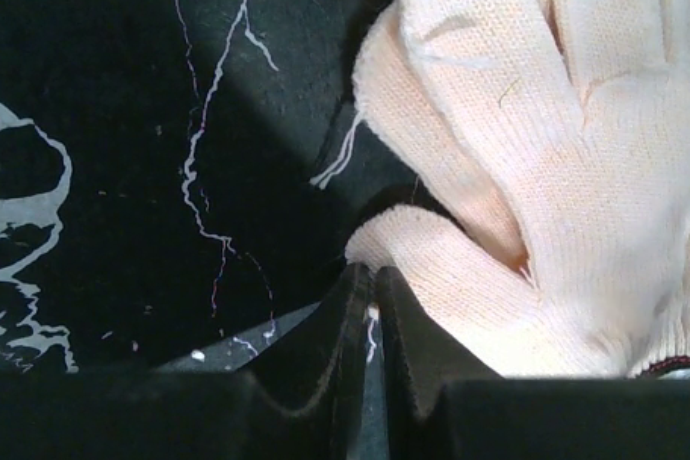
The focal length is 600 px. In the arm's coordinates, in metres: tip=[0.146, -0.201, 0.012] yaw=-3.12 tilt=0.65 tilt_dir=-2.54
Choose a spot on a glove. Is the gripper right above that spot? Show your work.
Glove: at (613, 138)
Going straight down, the gripper lands at: (363, 270)
Gap right in the picture ≈ 0.063 m
Gap up in the picture ≈ 0.030 m
Picture right, in the arm's axes = (cos(yaw), sin(yaw)) = (cos(-3.12), sin(-3.12)) = (-1.000, -0.022)
Picture up, in the arm's axes = (-sin(yaw), cos(yaw)) = (0.022, -1.000)
Move = gap right × picture right + gap up × picture up = 0.063 × (-1.000, -0.022) + 0.030 × (0.022, -1.000) = (-0.062, -0.031) m
Target = tip + move = (0.146, -0.201) + (-0.062, -0.031) = (0.084, -0.232) m
Distance to move = √((-0.062)² + (-0.031)²) = 0.069 m
Lined up (within 0.02 m)? 0.069 ≥ 0.02, so no
